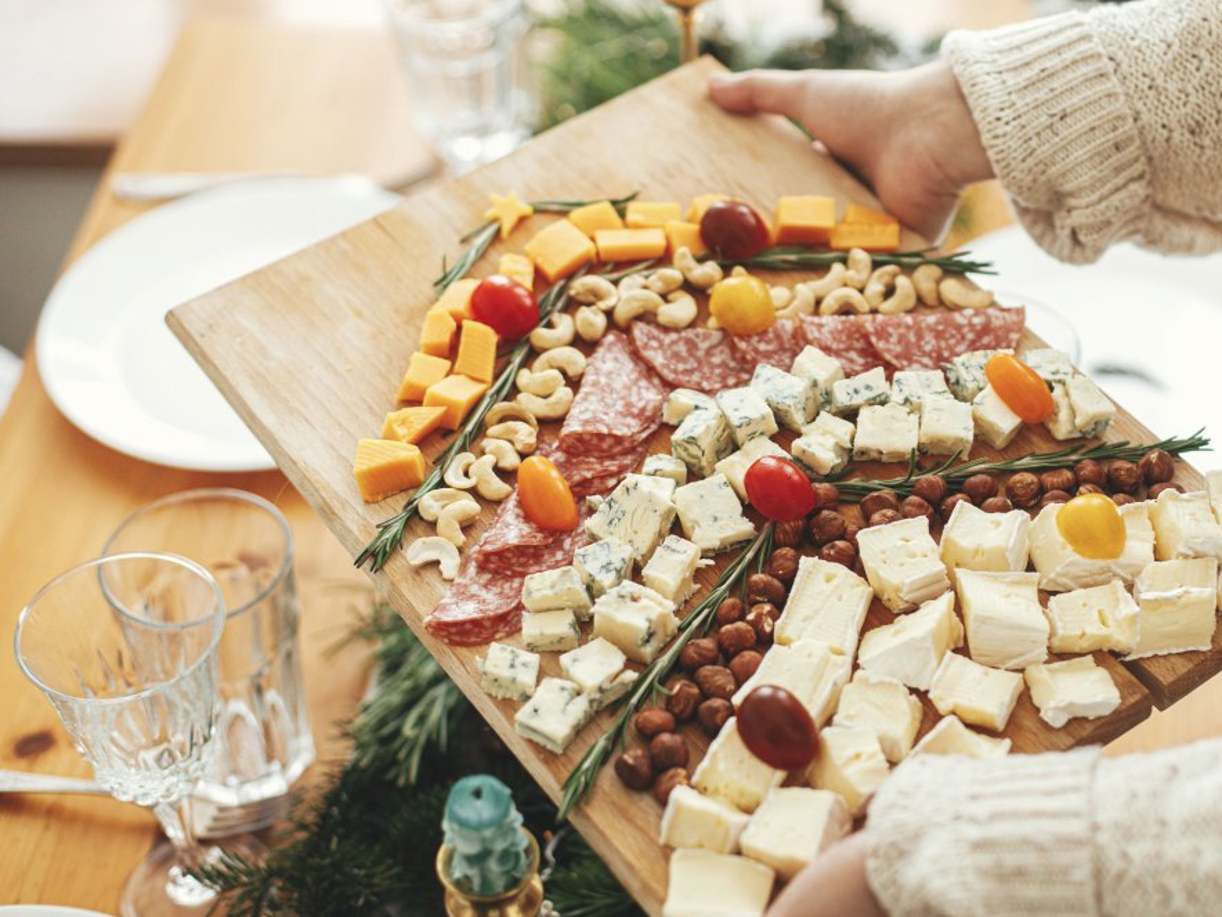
Tell me the distance from the camera to the rosemary sprig at x=1023, y=464. (in inches) 34.7 inches
Quick one: depth of the white plate at x=1197, y=345 (inches)? 44.0 inches
Estimate the distance between the camera and the drinking glass at x=138, y=712. (in inches) 32.4 inches
